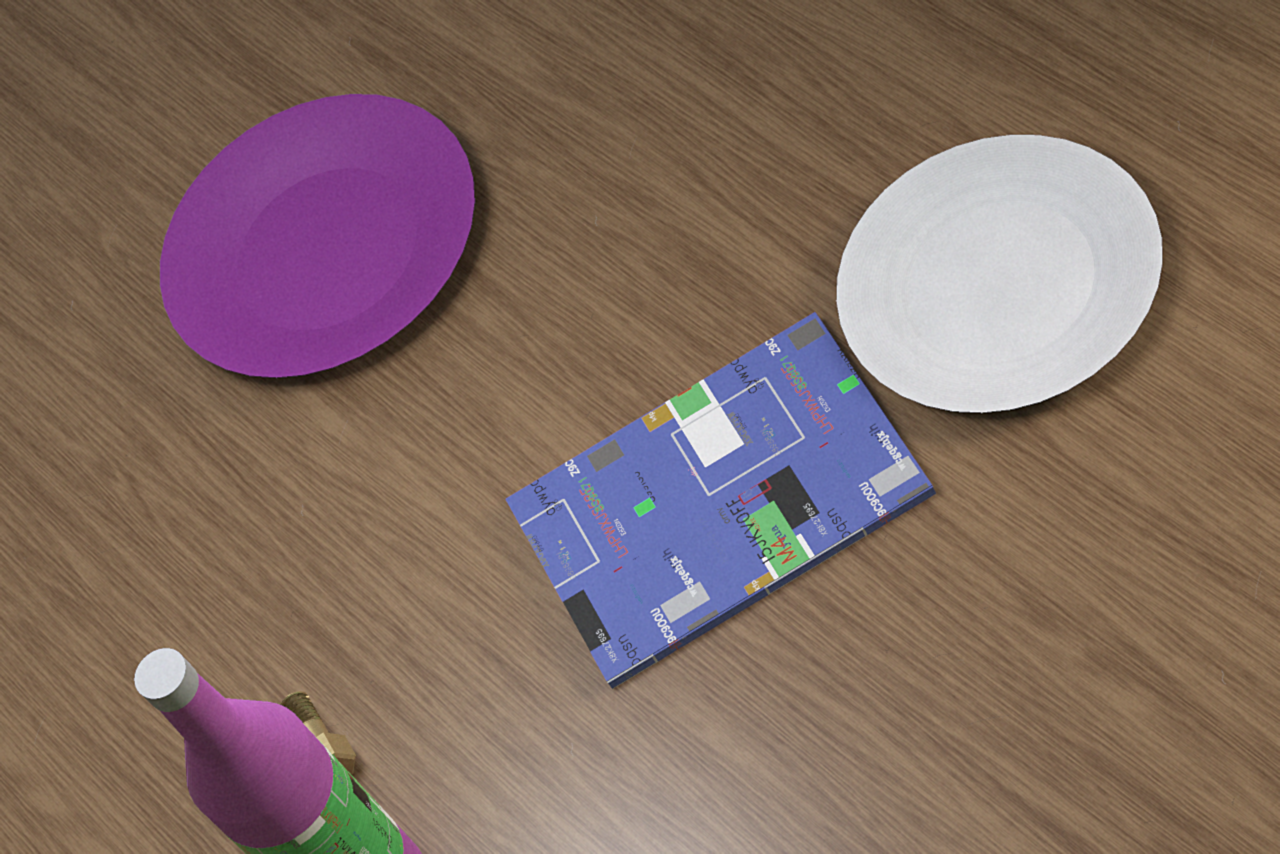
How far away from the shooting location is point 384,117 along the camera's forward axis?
216.9 cm

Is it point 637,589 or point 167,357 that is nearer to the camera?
point 637,589

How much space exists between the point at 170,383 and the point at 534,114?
0.322 metres

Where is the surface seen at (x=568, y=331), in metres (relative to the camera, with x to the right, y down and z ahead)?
(-0.049, -0.065, 2.043)

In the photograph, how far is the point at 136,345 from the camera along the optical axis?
2.157 m

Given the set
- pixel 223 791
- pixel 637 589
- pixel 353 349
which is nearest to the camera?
pixel 223 791

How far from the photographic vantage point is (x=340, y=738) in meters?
1.907

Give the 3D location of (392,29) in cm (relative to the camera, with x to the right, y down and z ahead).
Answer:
(-18.4, -29.6, 223.8)

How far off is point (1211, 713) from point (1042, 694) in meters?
0.102

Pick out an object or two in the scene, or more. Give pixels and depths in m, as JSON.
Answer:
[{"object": "bottle", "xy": [264, 771], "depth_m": 1.686}, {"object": "plate", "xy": [316, 235], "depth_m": 2.152}]

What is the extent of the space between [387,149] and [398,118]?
24mm

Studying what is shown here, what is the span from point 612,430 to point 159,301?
387 mm

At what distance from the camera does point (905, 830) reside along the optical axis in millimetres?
1777

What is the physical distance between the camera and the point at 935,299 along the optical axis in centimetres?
195.9

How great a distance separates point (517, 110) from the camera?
7.084 feet

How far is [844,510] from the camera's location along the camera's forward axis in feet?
6.203

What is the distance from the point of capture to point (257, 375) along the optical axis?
81.70 inches

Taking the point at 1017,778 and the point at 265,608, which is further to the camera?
the point at 265,608
